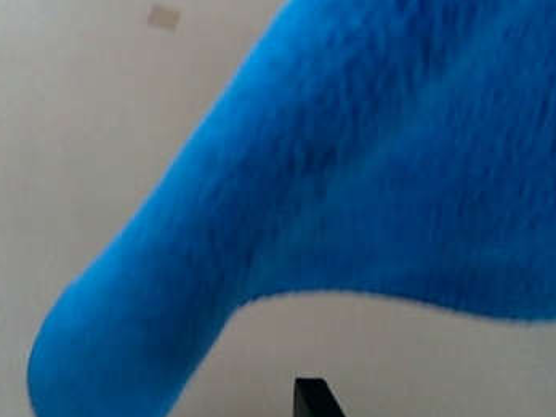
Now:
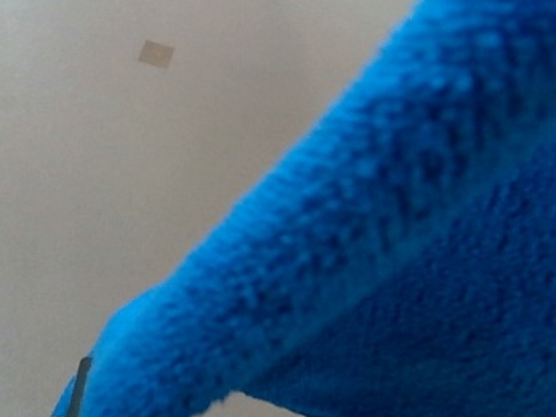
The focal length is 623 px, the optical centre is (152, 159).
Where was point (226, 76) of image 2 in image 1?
[232, 39]
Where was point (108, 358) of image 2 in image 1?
moved
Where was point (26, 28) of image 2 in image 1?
out of view
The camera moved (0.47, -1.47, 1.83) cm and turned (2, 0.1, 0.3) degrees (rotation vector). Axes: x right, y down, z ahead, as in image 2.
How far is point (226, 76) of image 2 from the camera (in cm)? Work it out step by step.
Same point in image 1: (232, 39)
Lens distortion: small
Without the rotation = (232, 39) rotated by (-2, -0.1, -0.3) degrees = (230, 61)
Disparity in y = 61 - 76 = -15 px
Pixels from centre = 61 - 159 = -98 px
Depth = (focal length * move down - pixels from centre * move ahead) / disparity = (623 * (-1.47) - (-98) * 1.83) / (-15) = (-915.81 - (-179.34)) / (-15) = -736.47 / (-15) = 49.1 cm
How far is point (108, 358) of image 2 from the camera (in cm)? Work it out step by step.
Same point in image 1: it moved, so can't triangulate
Depth by eye: about 10.2 cm
